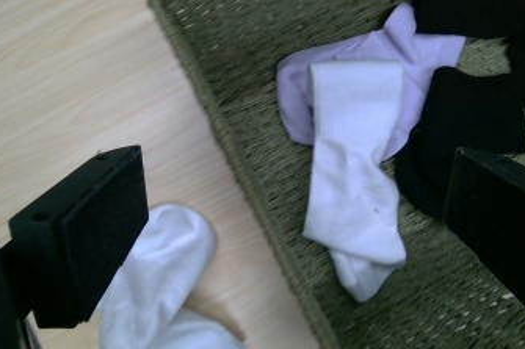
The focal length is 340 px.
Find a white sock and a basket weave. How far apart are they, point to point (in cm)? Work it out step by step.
White sock: at (356, 86), depth ≈ 24.4 cm
Basket weave: at (238, 17), depth ≈ 24.3 cm
Offset across the image ≈ 9.8 cm
Depth offset = 24.4 − 24.3 = 0.1 cm
Straight-line distance = √(offset across the image² + depth offset²) = √(9.8² + 0.1²) = 9.8 cm
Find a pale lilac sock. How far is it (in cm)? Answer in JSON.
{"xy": [425, 52], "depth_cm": 28.9}
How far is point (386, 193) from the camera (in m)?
0.261
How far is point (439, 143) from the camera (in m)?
0.269
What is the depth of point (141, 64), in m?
0.301
